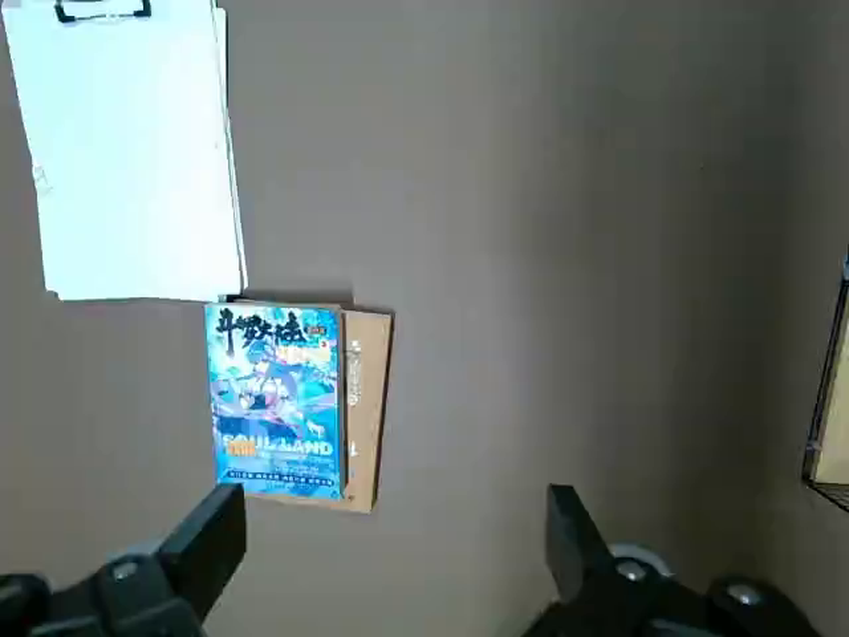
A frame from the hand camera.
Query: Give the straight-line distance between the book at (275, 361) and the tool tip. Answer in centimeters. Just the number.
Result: 41.2
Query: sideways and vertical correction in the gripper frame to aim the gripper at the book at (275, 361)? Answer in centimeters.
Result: left by 15.7 / down by 3.5
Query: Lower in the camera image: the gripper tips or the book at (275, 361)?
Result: the gripper tips
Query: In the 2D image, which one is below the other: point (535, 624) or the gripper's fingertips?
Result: point (535, 624)
